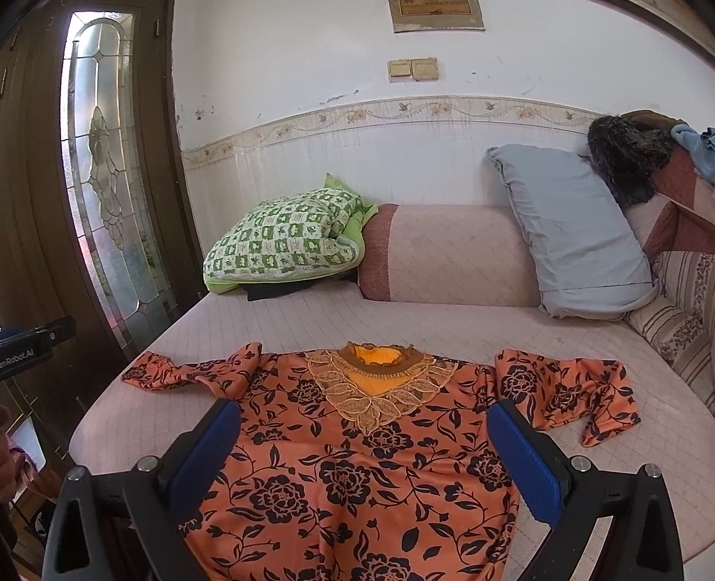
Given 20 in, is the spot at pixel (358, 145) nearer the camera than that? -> nope
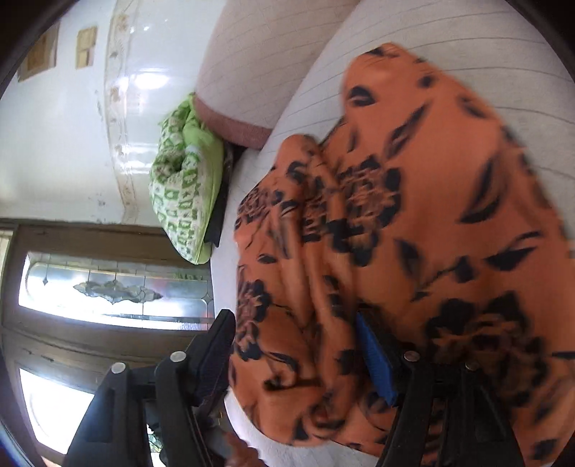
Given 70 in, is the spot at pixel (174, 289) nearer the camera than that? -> yep
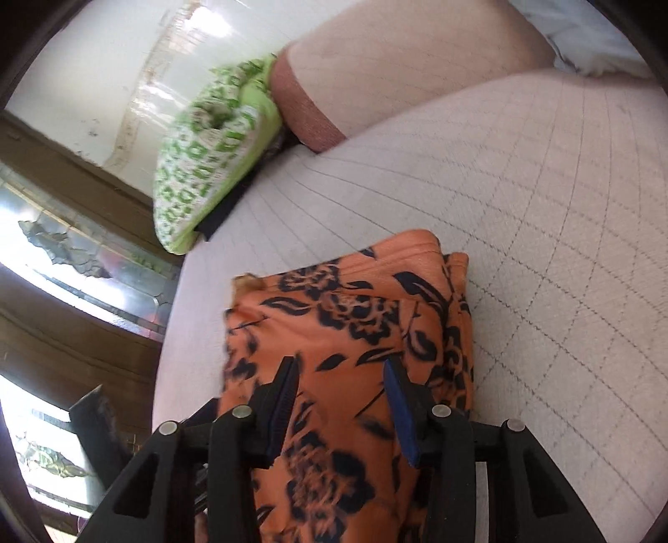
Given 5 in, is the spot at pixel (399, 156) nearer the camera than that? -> nope
